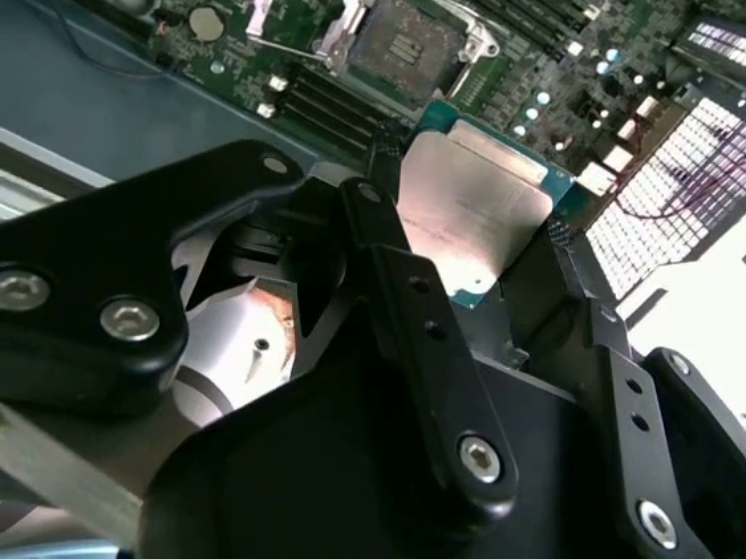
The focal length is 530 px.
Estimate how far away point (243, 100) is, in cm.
35.0
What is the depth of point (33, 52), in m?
0.282
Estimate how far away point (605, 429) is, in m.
0.080
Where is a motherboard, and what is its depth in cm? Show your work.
Location: (328, 28)
Edges: (150, 46), (668, 46)
Size in pixels = 668 - 150 = 518 px
Physical size ~ 32.8 cm
Depth = focal length * physical size / size in pixels = 530 * 32.8 / 518 = 33.6 cm
